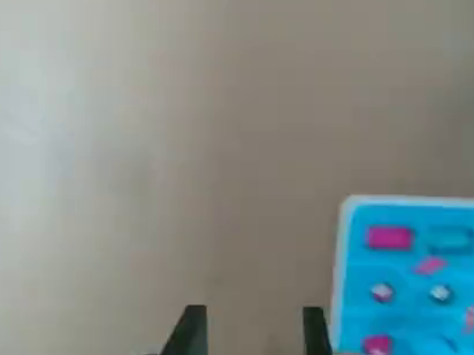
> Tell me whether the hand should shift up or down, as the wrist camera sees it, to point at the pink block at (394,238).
up
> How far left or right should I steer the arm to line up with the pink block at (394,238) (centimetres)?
right: 6.8cm
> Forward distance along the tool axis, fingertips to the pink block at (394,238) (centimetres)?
8.7cm
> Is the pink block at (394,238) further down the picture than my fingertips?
no
